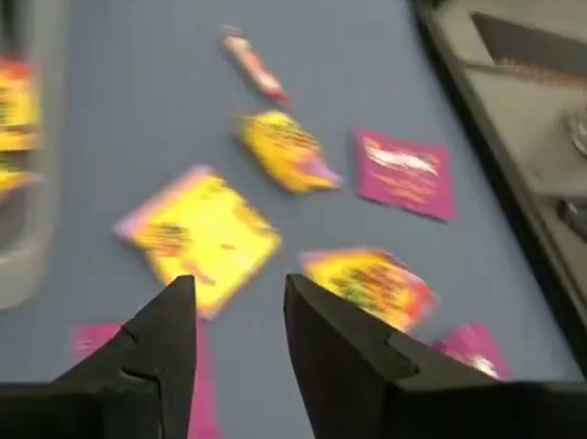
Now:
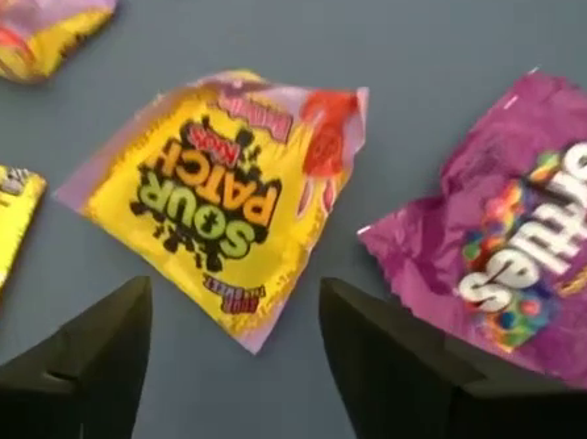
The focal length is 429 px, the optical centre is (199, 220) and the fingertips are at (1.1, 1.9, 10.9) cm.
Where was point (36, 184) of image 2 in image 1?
[276, 238]
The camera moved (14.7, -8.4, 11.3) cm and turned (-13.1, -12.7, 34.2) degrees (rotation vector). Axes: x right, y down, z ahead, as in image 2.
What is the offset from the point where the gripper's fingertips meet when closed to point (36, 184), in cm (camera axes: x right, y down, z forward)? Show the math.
Match in image 1: (276, 238)
Lens distortion: small
Without the rotation = (276, 238) rotated by (13.1, 12.7, -34.2) degrees = (344, 61)
Disparity in x = 344 − 36 = 308 px
Pixels from centre = 344 − 199 = 145 px
Depth = (focal length × move right − pixels from centre × move ahead) ÷ disparity = (429 × 14.7 − 145 × 11.3) ÷ 308 = (6306.3 − 1638.5) ÷ 308 = 4667.8 ÷ 308 = 15.2 cm
Right of the camera = (x − centre x) × depth ÷ focal length = (36 − 199) × 15.2 ÷ 429 = -5.8 cm
Down from the camera = (y − centre y) × depth ÷ focal length = (184 − 220) × 15.2 ÷ 429 = -1.3 cm
From the fingertips = (right, down, depth) − fingertips = (-5.8, -1.3, 15.2) − (1.1, 1.9, 10.9) = (-6.9, -3.2, 4.3) cm
Between the fingers? no
